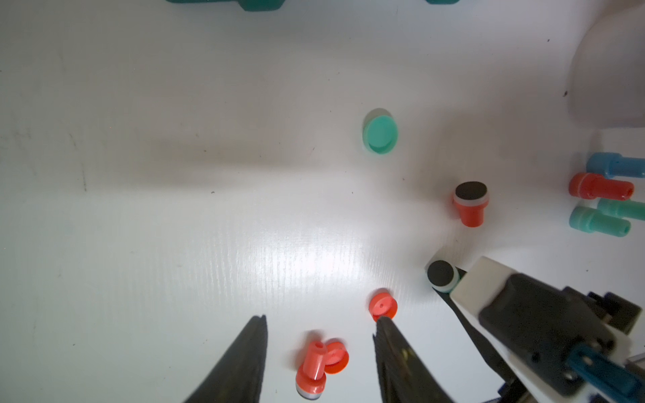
Question: Depth of the loose green cap at <380, 135> from the viewer (centimeters)? Return JSON.
Answer: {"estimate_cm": 17.2}

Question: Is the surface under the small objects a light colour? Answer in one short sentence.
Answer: Yes, the surface is white.

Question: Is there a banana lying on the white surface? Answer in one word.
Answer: No

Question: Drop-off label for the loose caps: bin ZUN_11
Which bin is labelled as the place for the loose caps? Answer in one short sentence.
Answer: The loose caps go in bin ZUN_11.

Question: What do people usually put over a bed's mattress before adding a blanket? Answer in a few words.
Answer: A fitted sheet

Question: I'd like to know the distance between the orange cap at <338, 356> and the uncapped orange stamp at <469, 206>. I need it in centimeters. Return JSON.
Answer: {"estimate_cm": 17.2}

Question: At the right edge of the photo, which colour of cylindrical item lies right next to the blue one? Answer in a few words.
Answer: The red one

Question: Is the orange cap at <338, 356> further back in the scene than the point at <168, 64>? Return JSON.
Answer: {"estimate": true}

